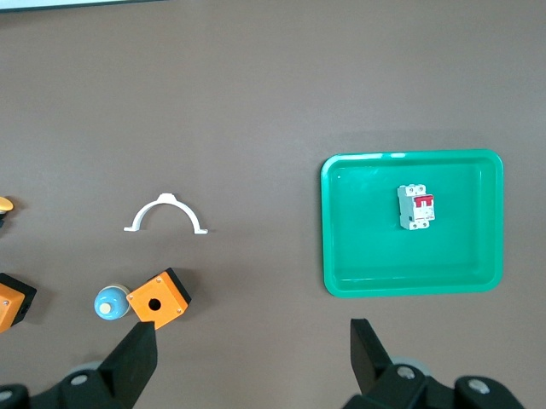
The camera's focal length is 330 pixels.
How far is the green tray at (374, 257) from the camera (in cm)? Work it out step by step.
True size ≈ 32.9 cm
Opposite edges: (322, 226), (502, 221)
Apparent size = sqrt((502 - 322)^2 + (226 - 221)^2) = 180 px
Depth = focal length * true size / apparent size = 330 * 32.9 / 180 = 60.3 cm
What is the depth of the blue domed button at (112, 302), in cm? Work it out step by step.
True size ≈ 6.2 cm
Opposite edges: (112, 285), (112, 319)
Apparent size = 319 - 285 = 34 px
Depth = focal length * true size / apparent size = 330 * 6.2 / 34 = 60.2 cm
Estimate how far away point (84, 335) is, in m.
0.63
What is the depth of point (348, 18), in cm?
59.8
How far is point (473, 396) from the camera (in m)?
0.09
